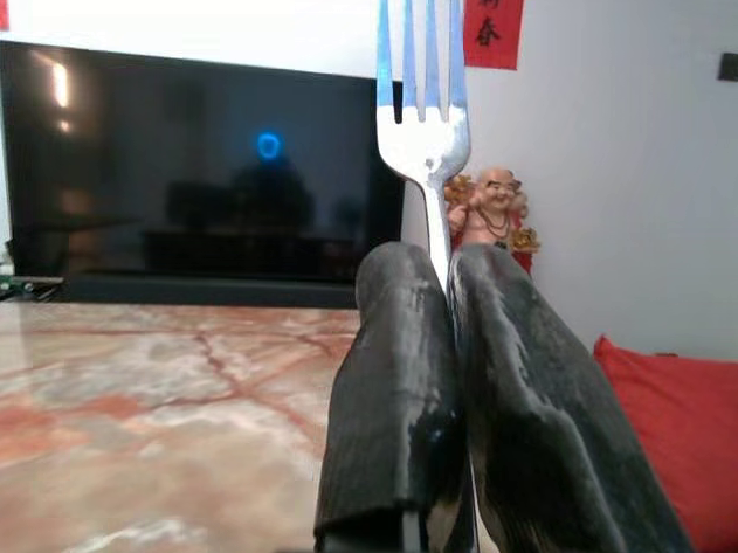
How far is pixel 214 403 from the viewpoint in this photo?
18.45 inches

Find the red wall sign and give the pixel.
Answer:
[495, 29]

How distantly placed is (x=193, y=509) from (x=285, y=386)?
206mm

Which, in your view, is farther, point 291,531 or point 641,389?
point 641,389

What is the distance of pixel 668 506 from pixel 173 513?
0.319 meters

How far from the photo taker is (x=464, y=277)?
81 millimetres

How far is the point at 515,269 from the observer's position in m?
0.082

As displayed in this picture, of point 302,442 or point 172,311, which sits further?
point 172,311

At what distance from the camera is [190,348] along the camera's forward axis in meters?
0.616

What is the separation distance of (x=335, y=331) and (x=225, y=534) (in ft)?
1.466

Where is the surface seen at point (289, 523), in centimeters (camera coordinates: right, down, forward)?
(-5.2, 16.1, 30.7)

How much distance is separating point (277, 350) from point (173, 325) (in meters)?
0.205

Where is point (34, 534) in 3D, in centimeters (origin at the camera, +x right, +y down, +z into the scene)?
(-20.4, 15.8, 28.8)

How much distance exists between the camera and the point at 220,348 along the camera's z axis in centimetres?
62.1

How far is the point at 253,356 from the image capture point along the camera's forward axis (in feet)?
1.978

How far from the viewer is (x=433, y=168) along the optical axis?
11.6cm

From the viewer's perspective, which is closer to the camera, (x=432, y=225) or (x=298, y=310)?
(x=432, y=225)

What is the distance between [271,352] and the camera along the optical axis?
2.037 ft

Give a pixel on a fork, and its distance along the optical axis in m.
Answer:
(425, 146), 0.118 m
